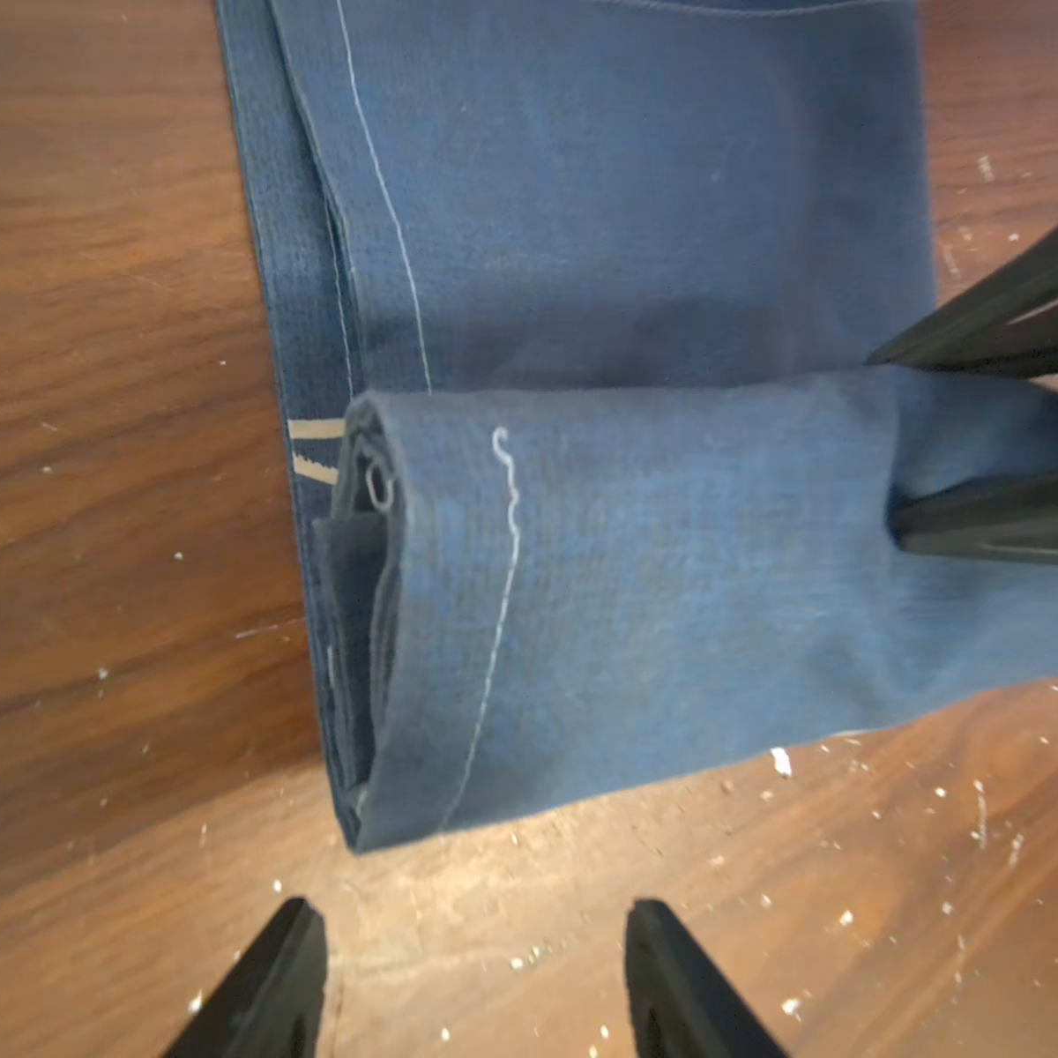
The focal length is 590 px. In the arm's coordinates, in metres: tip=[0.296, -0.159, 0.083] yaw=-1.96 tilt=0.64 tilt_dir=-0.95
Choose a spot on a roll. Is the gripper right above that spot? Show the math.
Roll: pixel (629, 596)
Going straight down, the gripper lands at: (425, 824)
Gap right in the picture ≈ 0.033 m
Gap up in the picture ≈ 0.042 m
Picture right, in the arm's axes = (cos(yaw), sin(yaw)) = (cos(-1.96), sin(-1.96)) = (-0.379, -0.925)
Picture up, in the arm's axes = (-sin(yaw), cos(yaw)) = (0.925, -0.379)
Move = gap right · picture right + gap up · picture up = 0.033 · (-0.379, -0.925) + 0.042 · (0.925, -0.379) = (0.026, -0.046) m
Goal = tip + move = (0.296, -0.159) + (0.026, -0.046) = (0.322, -0.205) m
Length of the move = √(0.026² + (-0.046)²) = 0.053 m
Lined up (within 0.02 m)? 0.053 ≥ 0.02, so no
